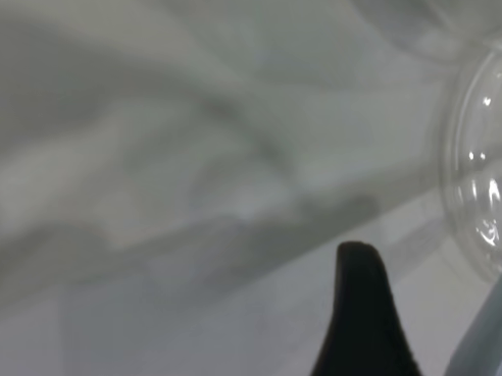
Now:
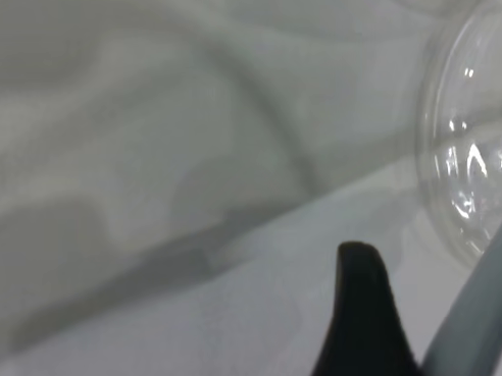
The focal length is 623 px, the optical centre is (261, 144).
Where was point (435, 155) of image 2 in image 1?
[458, 187]
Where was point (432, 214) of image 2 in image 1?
[458, 241]
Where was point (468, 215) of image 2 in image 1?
[493, 241]
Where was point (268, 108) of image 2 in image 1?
[306, 151]
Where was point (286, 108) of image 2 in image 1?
[321, 151]
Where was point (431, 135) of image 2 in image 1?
[453, 168]
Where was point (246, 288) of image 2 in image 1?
[294, 309]
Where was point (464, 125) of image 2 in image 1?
[483, 156]
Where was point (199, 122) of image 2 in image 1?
[248, 166]
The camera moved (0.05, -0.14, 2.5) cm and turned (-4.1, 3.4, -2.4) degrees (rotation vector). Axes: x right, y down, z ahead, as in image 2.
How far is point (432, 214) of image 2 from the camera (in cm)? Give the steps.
In image 1: (458, 241)
Lens distortion: small
Corrected for the turn = (458, 241) rotated by (4.1, -3.4, 2.4) degrees = (413, 202)
Shift in x = 413 - 432 = -19 px
Pixels from centre = 413 - 261 = 152 px
Depth = (focal length · move right - pixels from centre · move ahead) / shift = (623 · 0.05 - 152 · 2.5) / (-19) = (31.15 - 380) / (-19) = -348.85 / (-19) = 18.4 cm
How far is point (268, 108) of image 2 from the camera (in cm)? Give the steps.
In image 1: (306, 151)
Lens distortion: small
Corrected for the turn = (306, 151) rotated by (4.1, -3.4, 2.4) degrees = (270, 108)
Shift in x = 270 - 268 = 2 px, too small to triangulate
Depth by eye ≈ 14.6 cm
